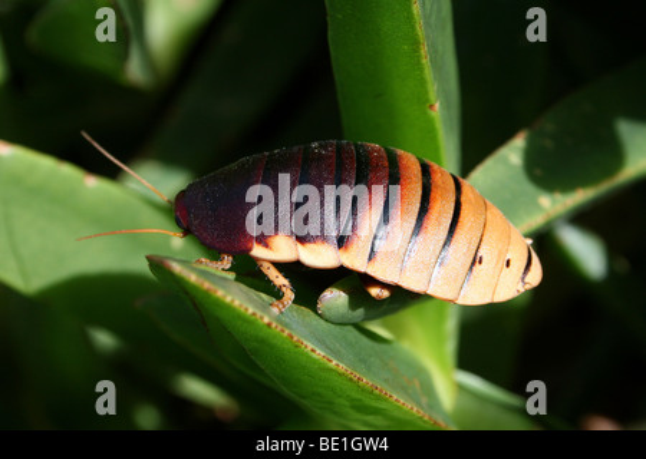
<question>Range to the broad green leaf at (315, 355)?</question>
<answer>Roughly 103 millimetres.</answer>
